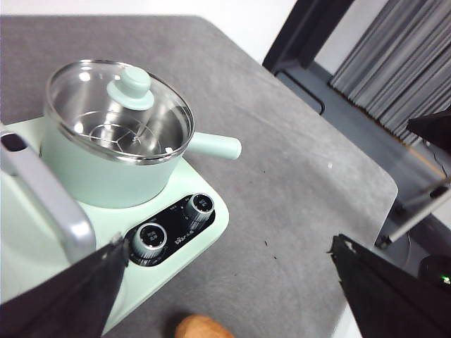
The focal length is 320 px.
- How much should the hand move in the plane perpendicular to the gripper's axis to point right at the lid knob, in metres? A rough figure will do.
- 0.11m to the left and 0.03m up
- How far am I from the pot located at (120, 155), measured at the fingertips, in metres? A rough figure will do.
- 0.22m
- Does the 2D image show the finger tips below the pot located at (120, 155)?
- yes
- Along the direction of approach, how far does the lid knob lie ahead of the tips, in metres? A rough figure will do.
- 0.23m
